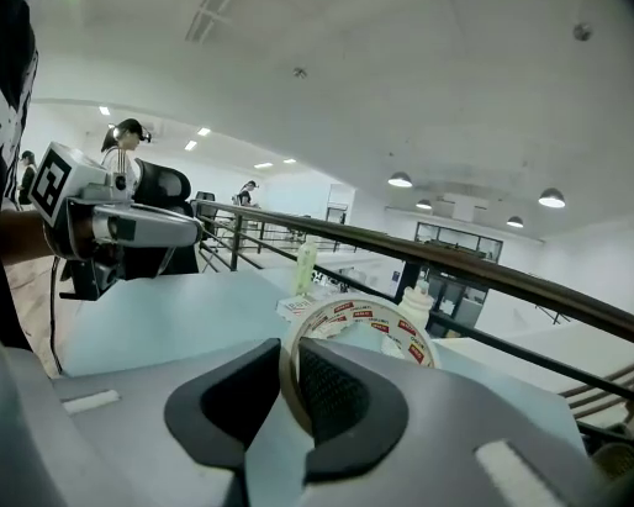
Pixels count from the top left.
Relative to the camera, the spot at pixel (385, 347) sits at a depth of 1.4 feet.
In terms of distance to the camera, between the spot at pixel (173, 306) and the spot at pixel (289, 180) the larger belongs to the spot at pixel (289, 180).
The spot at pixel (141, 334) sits 0.9 feet from the camera.
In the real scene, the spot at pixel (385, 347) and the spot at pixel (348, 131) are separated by 15.4 feet, point to point.
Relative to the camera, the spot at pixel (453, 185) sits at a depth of 18.0 feet.
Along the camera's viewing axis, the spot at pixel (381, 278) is 27.0 feet out.
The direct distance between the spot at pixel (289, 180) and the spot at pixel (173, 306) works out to 20.5 feet.
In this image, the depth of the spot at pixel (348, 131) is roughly 12.8 feet.
